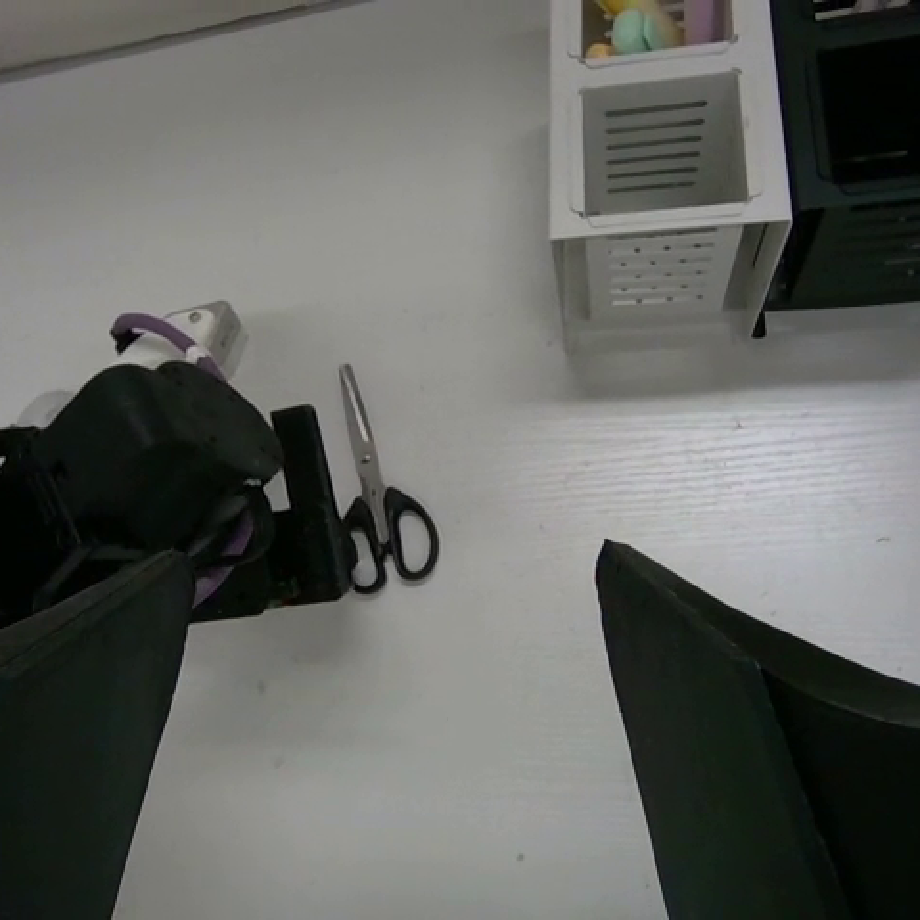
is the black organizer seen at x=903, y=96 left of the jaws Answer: No
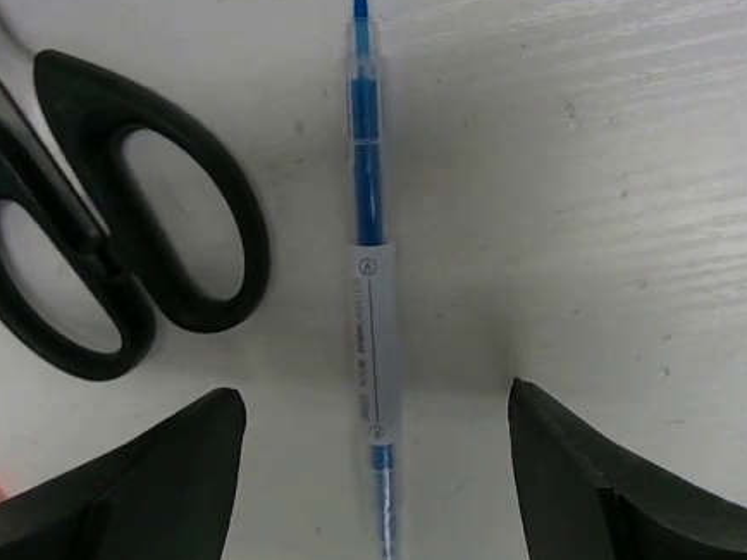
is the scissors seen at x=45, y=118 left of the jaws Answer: Yes
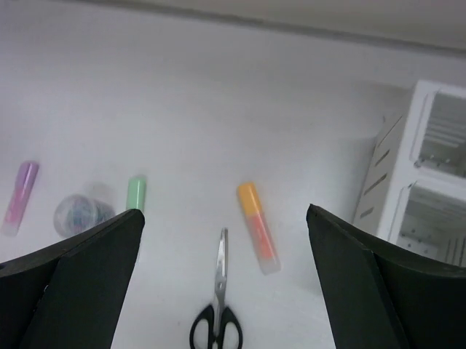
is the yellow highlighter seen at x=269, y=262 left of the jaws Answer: No
